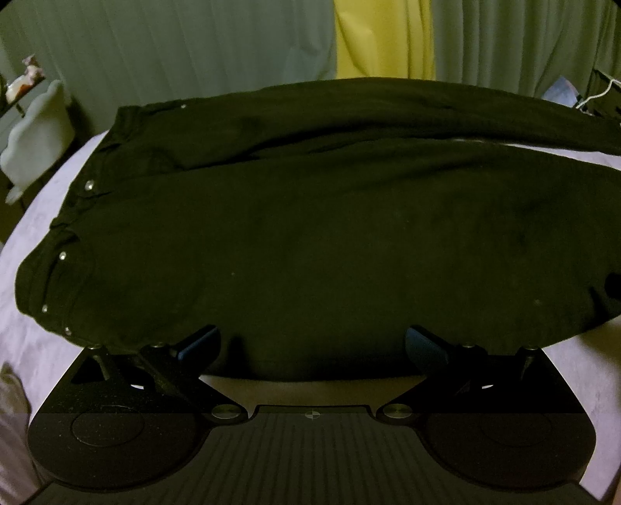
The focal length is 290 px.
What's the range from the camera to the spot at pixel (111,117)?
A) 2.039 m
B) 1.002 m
B
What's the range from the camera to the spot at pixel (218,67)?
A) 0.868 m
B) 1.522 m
A
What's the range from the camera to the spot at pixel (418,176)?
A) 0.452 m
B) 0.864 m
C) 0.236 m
C
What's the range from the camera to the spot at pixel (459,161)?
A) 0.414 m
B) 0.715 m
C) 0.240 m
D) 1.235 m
C
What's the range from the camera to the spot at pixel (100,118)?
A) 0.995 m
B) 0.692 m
A
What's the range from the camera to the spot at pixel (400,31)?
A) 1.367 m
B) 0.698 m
B
